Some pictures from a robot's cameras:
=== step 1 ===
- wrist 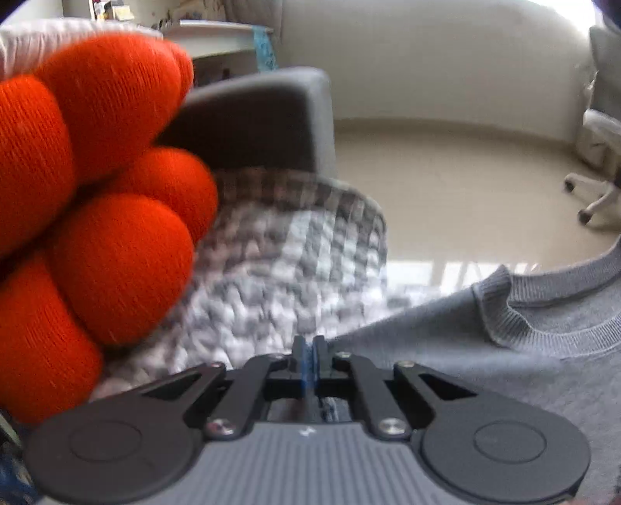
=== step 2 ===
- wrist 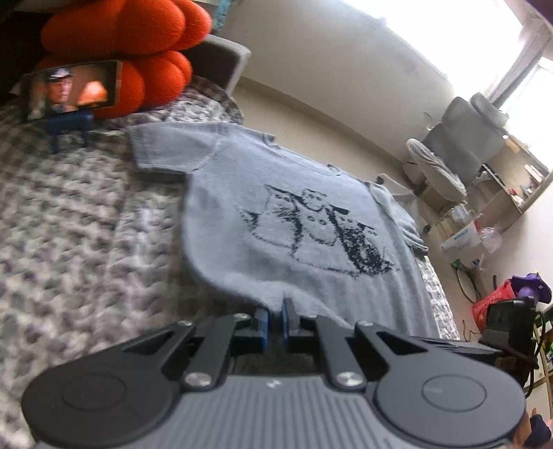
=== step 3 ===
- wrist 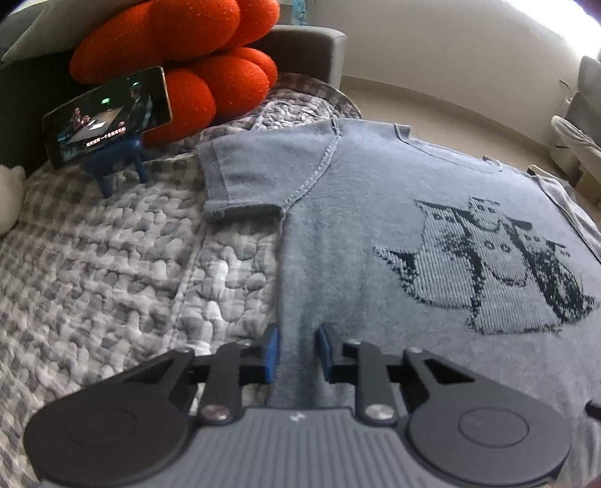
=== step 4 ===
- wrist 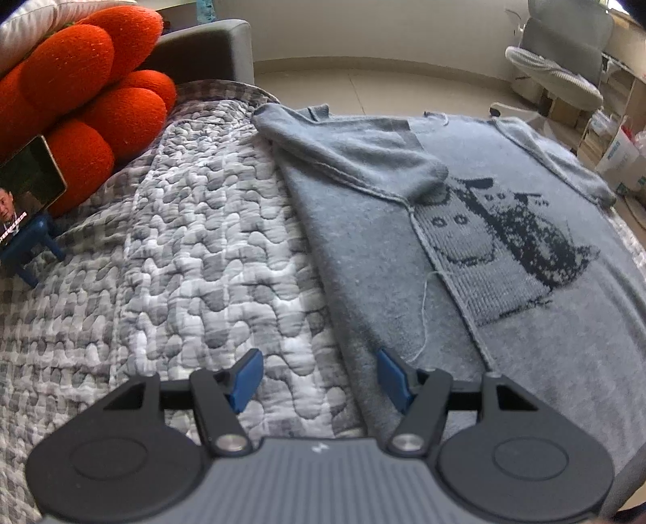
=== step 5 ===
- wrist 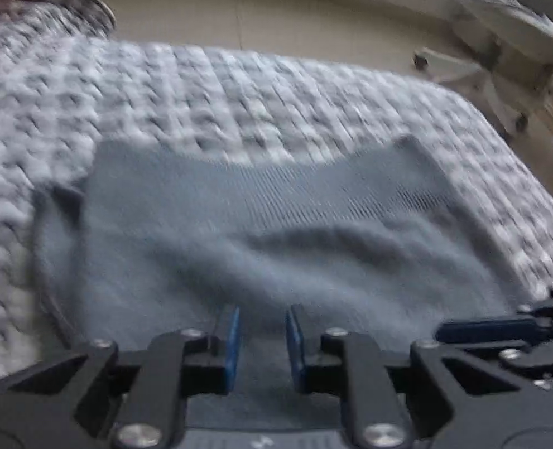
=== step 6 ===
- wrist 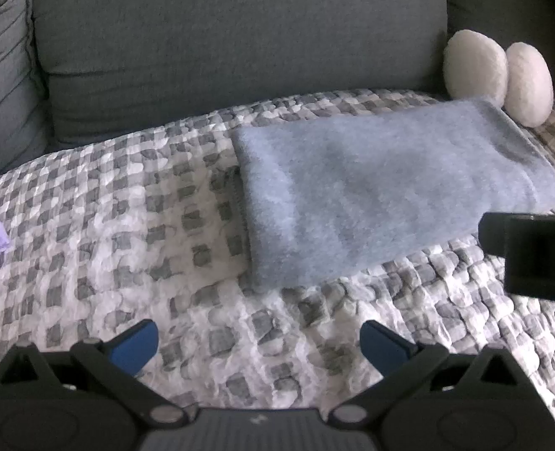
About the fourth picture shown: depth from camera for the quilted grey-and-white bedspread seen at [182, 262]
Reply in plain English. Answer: 21.6 cm.
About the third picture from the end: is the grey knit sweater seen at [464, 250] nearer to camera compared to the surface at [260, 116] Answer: Yes.
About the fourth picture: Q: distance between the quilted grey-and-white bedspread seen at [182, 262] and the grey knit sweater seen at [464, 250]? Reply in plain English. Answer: It's about 22.1 cm.
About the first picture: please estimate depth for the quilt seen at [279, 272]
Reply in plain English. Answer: Its depth is about 23.8 cm.
